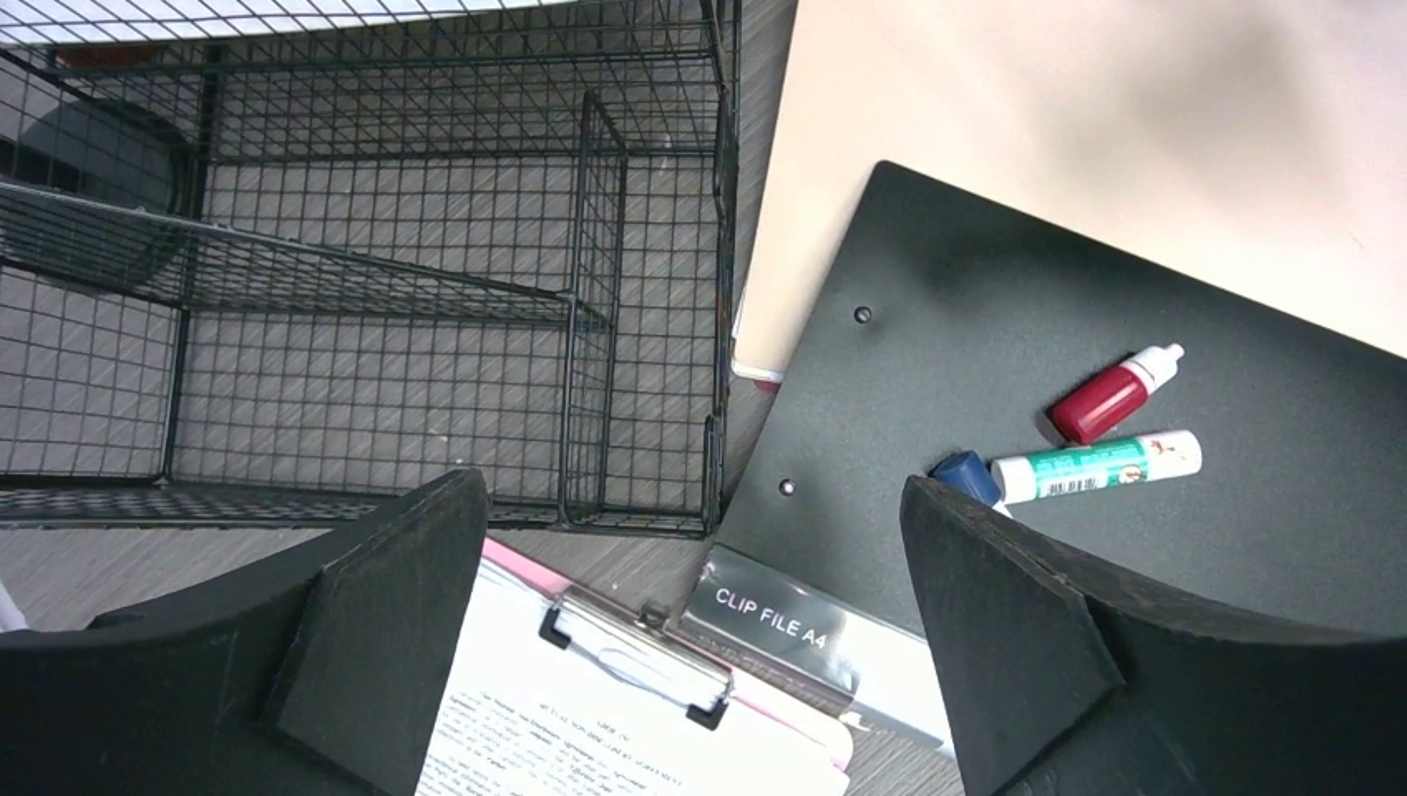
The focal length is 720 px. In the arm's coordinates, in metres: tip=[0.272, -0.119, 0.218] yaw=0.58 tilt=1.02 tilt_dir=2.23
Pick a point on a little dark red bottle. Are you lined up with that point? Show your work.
Little dark red bottle: at (1105, 398)
Going straight down, the gripper lands at: (747, 498)
Offset right in the picture ~ 0.155 m
Offset up in the picture ~ 0.041 m
Picture right, in the arm's axes = (cos(yaw), sin(yaw)) = (cos(0.58), sin(0.58)) = (0.836, 0.548)
Picture up, in the arm's axes = (-sin(yaw), cos(yaw)) = (-0.548, 0.836)
Move = offset right * picture right + offset up * picture up = 0.155 * (0.836, 0.548) + 0.041 * (-0.548, 0.836) = (0.107, 0.119) m
Target = tip + move = (0.272, -0.119) + (0.107, 0.119) = (0.379, 0.000) m
Length of the move = sqrt(0.107**2 + 0.119**2) = 0.160 m
Lined up (within 0.02 m)? 0.160 >= 0.02, so no
